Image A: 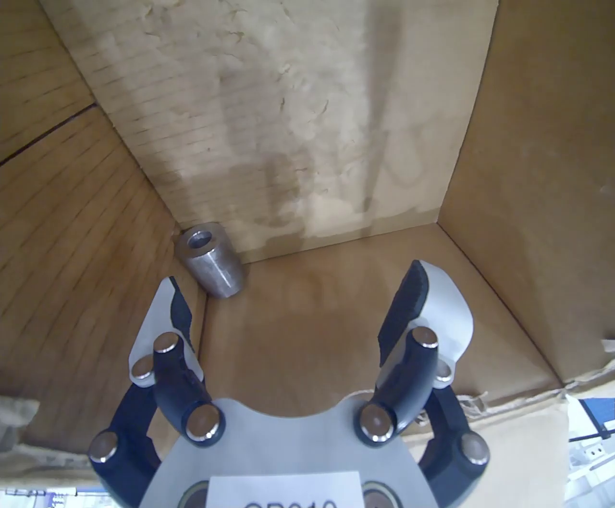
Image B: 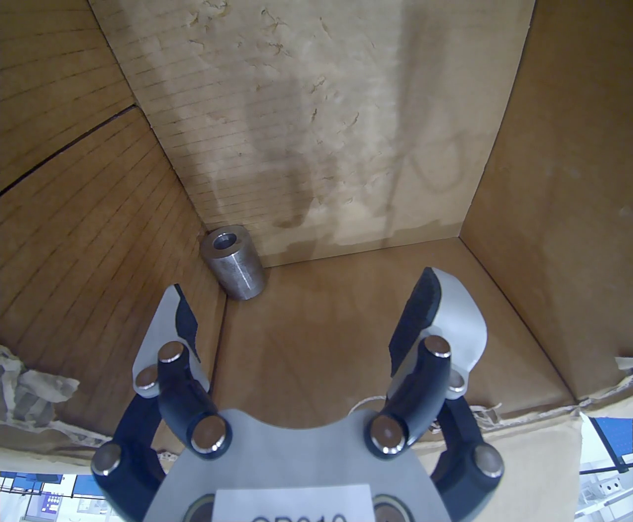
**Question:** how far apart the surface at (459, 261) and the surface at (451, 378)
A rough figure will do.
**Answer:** The distance is about 0.19 meters.

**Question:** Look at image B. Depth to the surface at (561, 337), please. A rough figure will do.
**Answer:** 0.15 meters.

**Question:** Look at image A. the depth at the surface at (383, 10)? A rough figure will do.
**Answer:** The camera is 0.11 meters from the surface at (383, 10).

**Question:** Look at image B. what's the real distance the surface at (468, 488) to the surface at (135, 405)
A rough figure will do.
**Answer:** The distance is about 0.10 meters.

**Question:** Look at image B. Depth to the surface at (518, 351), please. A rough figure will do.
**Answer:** Roughly 0.17 meters.

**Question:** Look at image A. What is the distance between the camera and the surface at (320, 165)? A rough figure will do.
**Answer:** The surface at (320, 165) sits about 0.17 meters away.

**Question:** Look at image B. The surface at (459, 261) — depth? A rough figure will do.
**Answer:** It's about 0.23 meters away.

